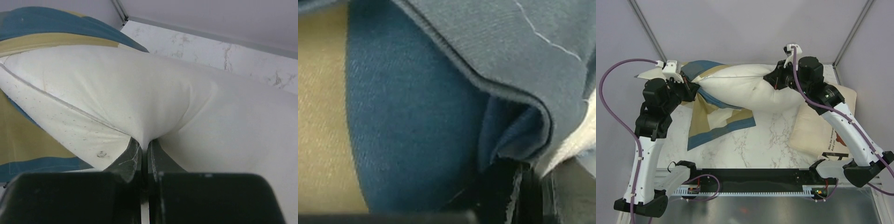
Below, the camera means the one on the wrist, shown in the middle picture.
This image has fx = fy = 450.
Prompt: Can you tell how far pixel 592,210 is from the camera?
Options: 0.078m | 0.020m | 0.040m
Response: 0.078m

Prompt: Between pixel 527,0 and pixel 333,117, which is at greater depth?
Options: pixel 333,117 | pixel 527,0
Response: pixel 333,117

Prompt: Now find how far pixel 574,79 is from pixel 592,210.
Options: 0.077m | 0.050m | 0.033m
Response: 0.033m

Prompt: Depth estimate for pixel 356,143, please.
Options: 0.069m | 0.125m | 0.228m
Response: 0.125m

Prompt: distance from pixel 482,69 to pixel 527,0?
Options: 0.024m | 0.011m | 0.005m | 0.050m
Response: 0.024m

